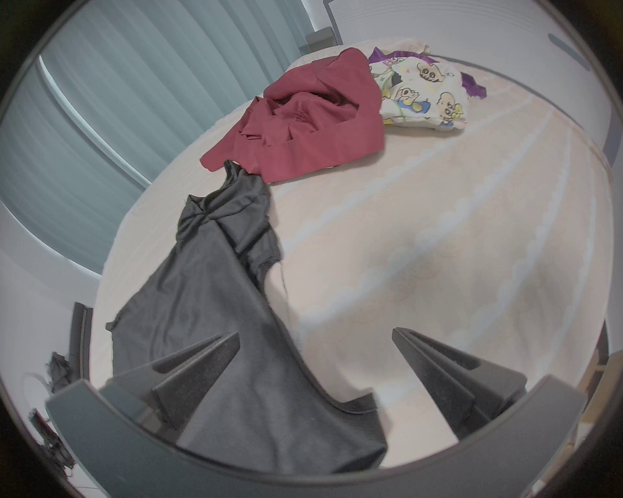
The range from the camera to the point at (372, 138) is 15 cm.
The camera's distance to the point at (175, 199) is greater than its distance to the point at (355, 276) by 24 cm.
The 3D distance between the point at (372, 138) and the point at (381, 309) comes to 16 cm.
